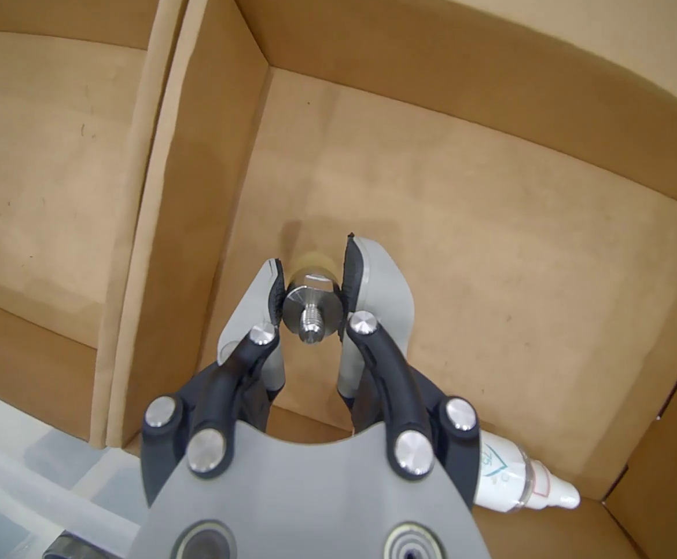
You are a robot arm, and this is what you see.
| additional distance the spot at pixel (301, 368) beyond the spot at pixel (439, 442) (cm) | 10.5 |
| the spot at pixel (592, 61) depth (from camera) (cm) | 8.0 |
| farther target (the spot at pixel (176, 150), the spot at pixel (440, 431)) | spot at pixel (176, 150) |
| the spot at pixel (301, 368) / the spot at pixel (592, 61) distance (cm) | 19.1 |
| estimated depth of the spot at pixel (40, 204) (cm) | 16.2 |
| the spot at pixel (451, 221) depth estimate (cm) | 15.3 |
